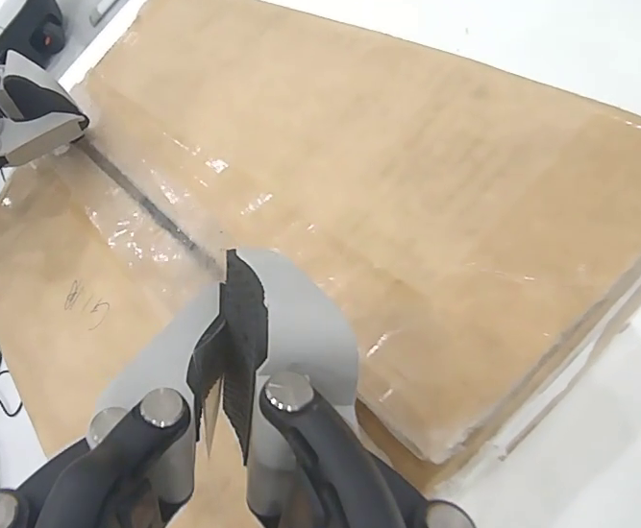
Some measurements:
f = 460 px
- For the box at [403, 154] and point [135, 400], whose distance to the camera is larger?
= box at [403, 154]
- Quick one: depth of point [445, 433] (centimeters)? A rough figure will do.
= 13
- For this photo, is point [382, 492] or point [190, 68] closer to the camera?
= point [382, 492]
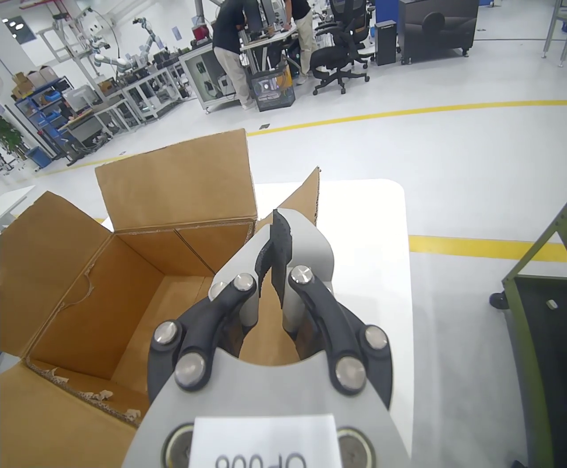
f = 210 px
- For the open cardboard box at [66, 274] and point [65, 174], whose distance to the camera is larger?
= point [65, 174]
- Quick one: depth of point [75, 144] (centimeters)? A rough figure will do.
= 405
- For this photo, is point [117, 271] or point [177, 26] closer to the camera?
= point [117, 271]
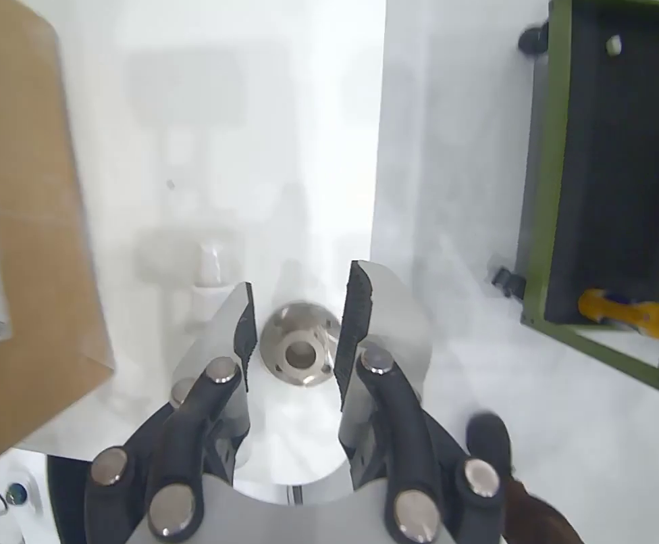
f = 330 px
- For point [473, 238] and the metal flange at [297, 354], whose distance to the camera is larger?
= point [473, 238]
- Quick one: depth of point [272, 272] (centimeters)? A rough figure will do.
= 21
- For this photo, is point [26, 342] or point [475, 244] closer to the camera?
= point [26, 342]
